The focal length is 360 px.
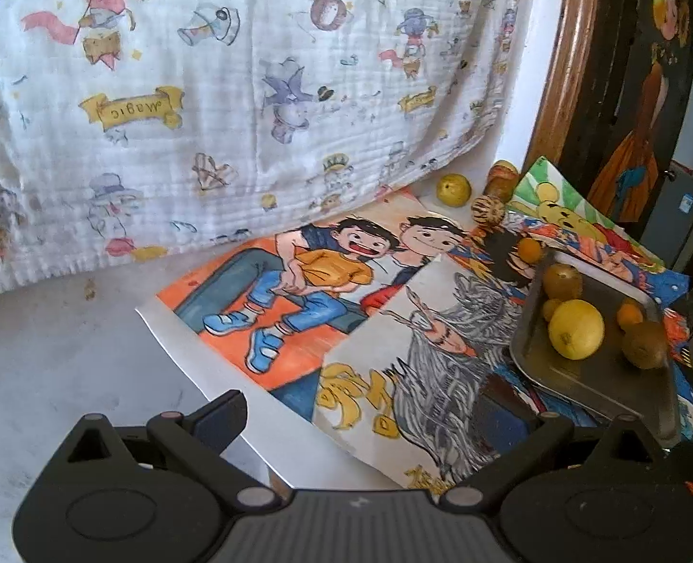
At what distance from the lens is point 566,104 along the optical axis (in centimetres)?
57.8

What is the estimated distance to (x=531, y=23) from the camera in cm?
54.7

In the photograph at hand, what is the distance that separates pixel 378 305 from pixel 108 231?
0.238 metres

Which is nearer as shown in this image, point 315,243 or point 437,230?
point 315,243

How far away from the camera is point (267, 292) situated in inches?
12.09

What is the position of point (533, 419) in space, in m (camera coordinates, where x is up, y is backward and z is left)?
(-0.042, -0.094, -0.058)

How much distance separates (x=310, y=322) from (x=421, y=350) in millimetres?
92

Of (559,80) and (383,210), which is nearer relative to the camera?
(383,210)

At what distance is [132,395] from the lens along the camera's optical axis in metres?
0.213

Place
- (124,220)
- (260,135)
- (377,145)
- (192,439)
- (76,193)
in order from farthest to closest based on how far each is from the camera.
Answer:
(377,145) > (260,135) > (124,220) > (76,193) > (192,439)

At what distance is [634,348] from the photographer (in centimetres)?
27.5

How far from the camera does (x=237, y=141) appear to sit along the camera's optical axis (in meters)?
0.254

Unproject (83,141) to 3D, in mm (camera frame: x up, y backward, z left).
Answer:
(94, -170, 170)

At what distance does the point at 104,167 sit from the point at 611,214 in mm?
1400

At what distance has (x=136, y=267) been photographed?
0.880 ft

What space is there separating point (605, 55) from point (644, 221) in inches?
38.69

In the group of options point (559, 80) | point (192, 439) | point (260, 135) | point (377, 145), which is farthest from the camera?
point (559, 80)

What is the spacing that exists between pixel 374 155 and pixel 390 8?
0.557 ft

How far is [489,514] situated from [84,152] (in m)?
0.266

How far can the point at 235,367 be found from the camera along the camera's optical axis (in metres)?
0.240

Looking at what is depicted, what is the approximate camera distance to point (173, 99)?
201mm

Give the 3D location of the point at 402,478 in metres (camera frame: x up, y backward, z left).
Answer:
(-0.111, -0.177, -0.031)
